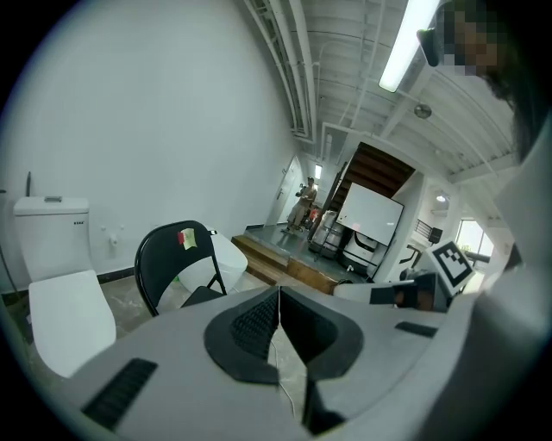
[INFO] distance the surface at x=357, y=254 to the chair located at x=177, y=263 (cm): 311
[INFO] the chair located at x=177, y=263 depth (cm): 40
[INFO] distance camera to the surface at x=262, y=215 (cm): 304
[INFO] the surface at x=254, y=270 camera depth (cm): 168
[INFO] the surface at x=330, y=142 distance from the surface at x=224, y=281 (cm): 301
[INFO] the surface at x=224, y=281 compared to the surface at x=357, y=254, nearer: surface at x=224, y=281
